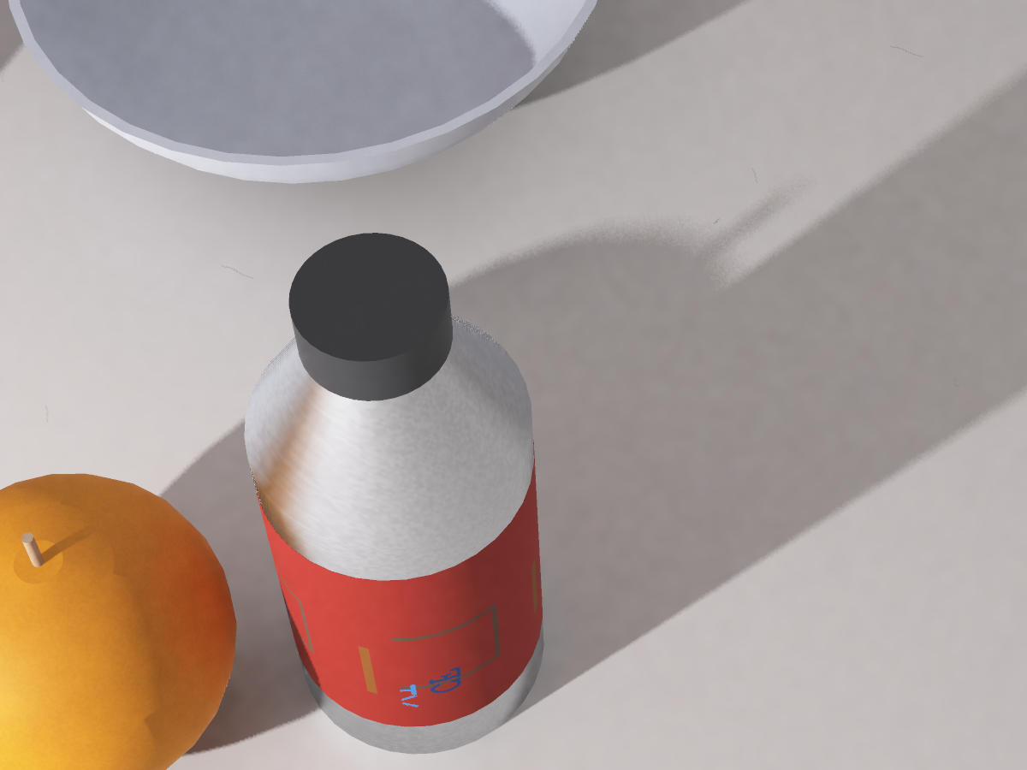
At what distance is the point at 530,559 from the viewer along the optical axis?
0.46 meters

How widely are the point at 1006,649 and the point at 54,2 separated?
31.3cm

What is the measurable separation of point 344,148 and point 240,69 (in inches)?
1.76

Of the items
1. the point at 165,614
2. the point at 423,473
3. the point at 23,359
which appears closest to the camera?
the point at 423,473

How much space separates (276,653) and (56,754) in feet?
0.25

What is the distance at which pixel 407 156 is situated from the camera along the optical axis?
1.809 feet

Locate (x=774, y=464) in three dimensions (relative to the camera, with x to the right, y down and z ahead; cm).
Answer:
(6.6, 2.0, 53.8)

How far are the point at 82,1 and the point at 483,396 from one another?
250mm

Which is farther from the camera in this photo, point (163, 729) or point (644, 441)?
point (644, 441)

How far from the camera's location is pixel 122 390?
55.8 centimetres

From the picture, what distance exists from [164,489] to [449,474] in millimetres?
148

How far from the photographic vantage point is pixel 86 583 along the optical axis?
45.0 centimetres

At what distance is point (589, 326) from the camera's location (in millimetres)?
564

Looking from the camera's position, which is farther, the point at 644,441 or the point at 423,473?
the point at 644,441

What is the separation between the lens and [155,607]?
0.45 m

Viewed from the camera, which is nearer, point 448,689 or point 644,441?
point 448,689

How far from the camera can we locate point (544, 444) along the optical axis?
544 mm

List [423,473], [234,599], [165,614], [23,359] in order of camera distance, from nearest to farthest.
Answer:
[423,473]
[165,614]
[234,599]
[23,359]

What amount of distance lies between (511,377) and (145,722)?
0.11 metres

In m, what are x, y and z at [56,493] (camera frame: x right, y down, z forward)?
(-0.100, 0.024, 0.466)

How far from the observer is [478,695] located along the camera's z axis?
481 millimetres

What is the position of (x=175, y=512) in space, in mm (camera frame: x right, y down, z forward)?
(-76, 29, 479)

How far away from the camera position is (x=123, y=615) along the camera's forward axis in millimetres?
449
